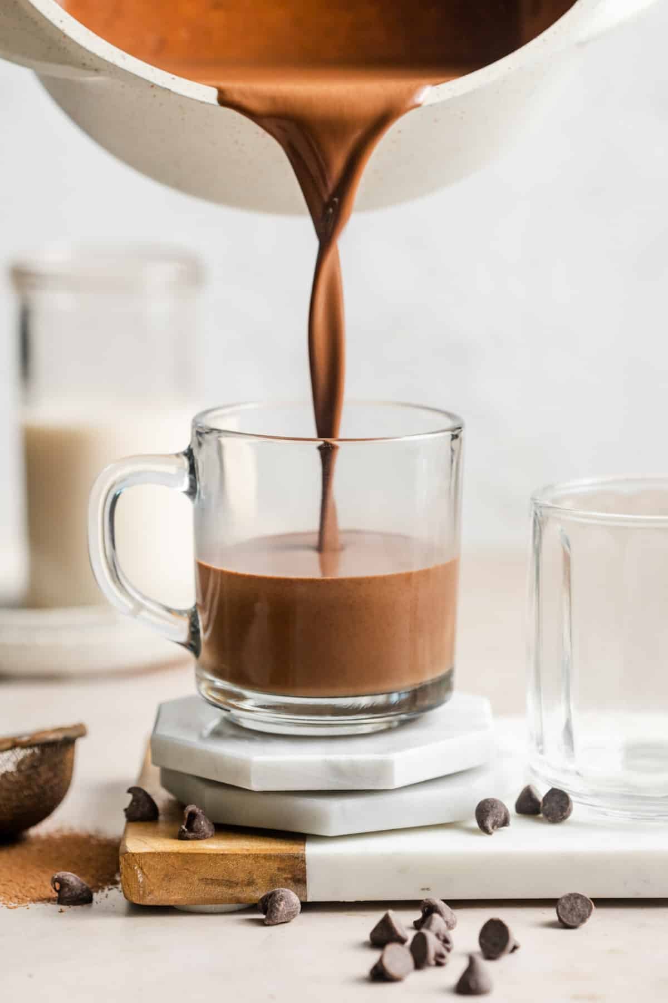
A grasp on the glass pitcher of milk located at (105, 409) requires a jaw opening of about 6.9 cm.
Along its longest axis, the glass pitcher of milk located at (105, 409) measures 14.7 cm.
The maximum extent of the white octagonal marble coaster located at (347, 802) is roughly 10.0 cm.
